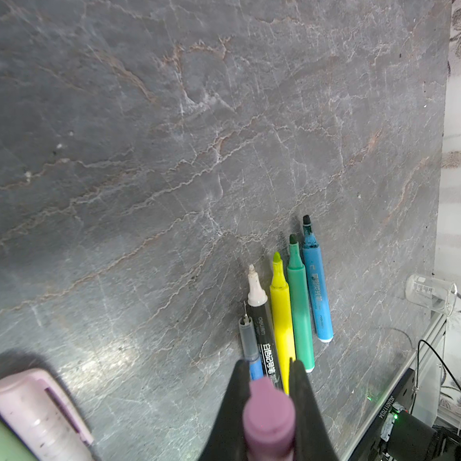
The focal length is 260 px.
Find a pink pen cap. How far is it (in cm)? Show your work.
Position in the image: (268, 409)
Opposite edges: (242, 418), (295, 418)
Span in pixels = 295 - 242 = 53 px
Physical span ~ 1.2 cm
Distance from the camera = focal length * physical span / span in pixels = 260 * 1.2 / 53 = 5.9 cm
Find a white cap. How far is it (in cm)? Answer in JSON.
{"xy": [258, 298], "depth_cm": 18.4}
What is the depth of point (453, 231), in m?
0.559
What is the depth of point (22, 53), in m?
0.100
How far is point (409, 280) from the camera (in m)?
0.421
